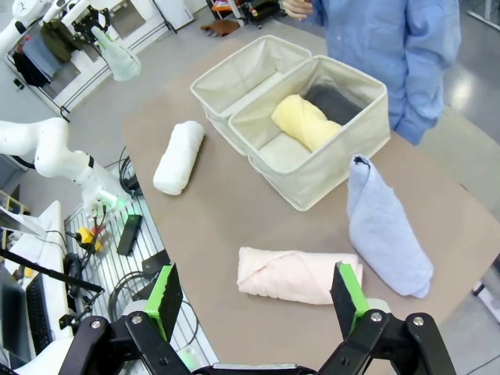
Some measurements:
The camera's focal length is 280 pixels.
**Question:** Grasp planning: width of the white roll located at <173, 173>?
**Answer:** about 8.2 cm

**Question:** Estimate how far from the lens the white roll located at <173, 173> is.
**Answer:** about 67.9 cm

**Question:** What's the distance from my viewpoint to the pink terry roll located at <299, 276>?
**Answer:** about 44.1 cm

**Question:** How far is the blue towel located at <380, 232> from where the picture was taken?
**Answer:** about 40.1 cm

